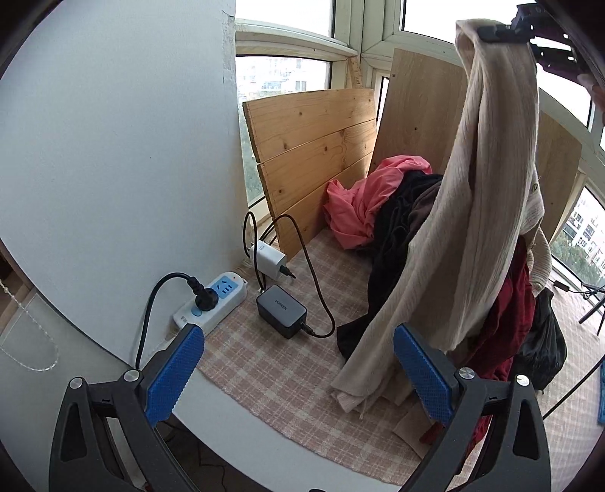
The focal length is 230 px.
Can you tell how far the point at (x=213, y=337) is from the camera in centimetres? 29.7 centimetres
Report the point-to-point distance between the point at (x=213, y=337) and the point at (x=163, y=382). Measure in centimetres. 25.2 centimetres
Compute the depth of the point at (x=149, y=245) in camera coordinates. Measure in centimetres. 21.9 centimetres
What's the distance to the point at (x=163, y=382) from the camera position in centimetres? 6.5 centimetres
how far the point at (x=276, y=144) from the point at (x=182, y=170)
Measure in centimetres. 14.0 centimetres
